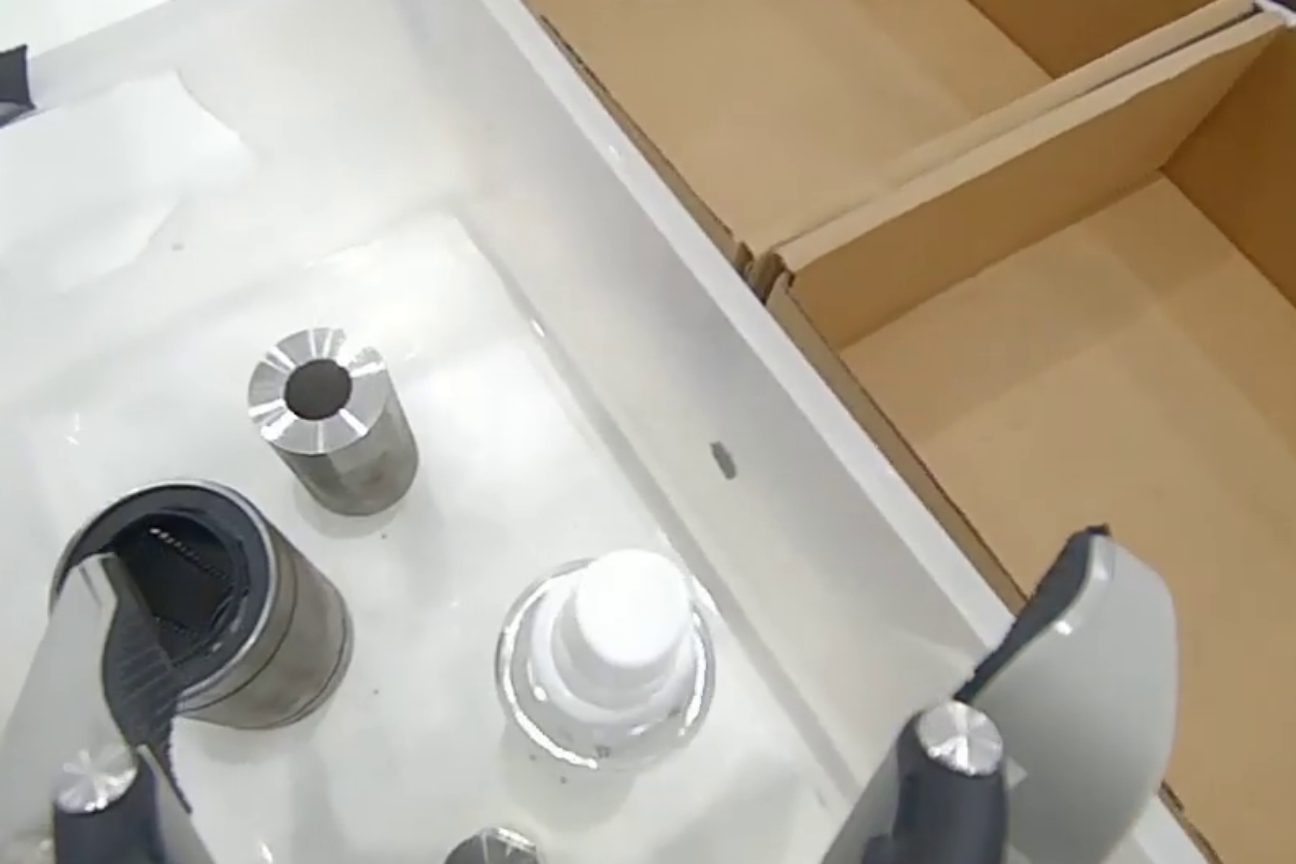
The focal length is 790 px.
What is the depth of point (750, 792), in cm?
22.0
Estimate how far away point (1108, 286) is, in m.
0.27
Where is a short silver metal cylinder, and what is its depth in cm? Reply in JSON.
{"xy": [322, 404], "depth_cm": 20.6}
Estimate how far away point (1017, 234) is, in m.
0.26
